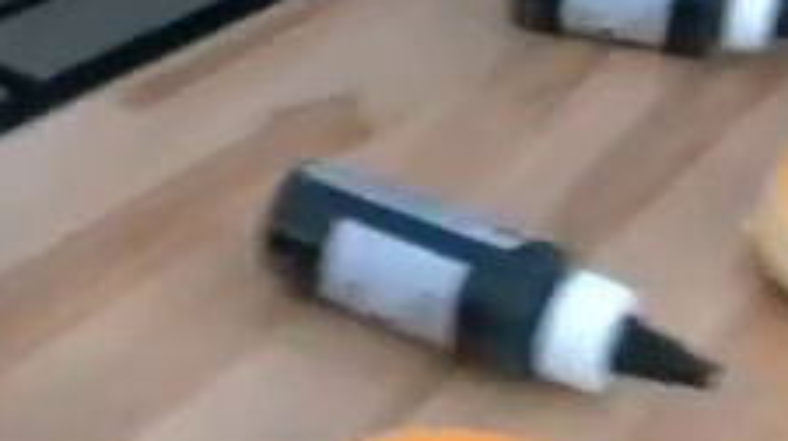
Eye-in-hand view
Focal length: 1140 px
The answer for where the black cap @ (653, 355) is vertically in the image relative to the small dark bottle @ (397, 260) is down.
Since the black cap @ (653, 355) won't move, the small dark bottle must go to the right in the image to meet it.
